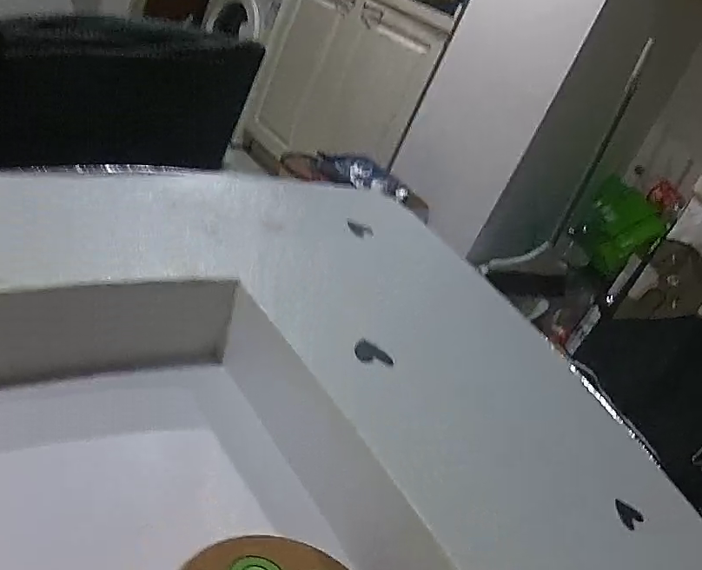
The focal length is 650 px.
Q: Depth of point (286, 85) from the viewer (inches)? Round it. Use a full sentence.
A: Point (286, 85) appears at a camera distance of 97 in.
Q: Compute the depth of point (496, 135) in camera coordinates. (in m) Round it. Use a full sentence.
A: Along the camera's viewing axis, point (496, 135) is 1.74 m out.
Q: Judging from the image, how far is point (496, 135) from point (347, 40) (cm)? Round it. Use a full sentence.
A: The estimated distance from point (347, 40) to point (496, 135) is 76 cm.
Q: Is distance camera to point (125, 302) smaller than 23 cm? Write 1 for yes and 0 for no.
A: 0
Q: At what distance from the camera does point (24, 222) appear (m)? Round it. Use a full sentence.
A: Point (24, 222) has a depth from the camera of 0.41 m.
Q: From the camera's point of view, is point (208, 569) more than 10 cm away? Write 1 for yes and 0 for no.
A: 1
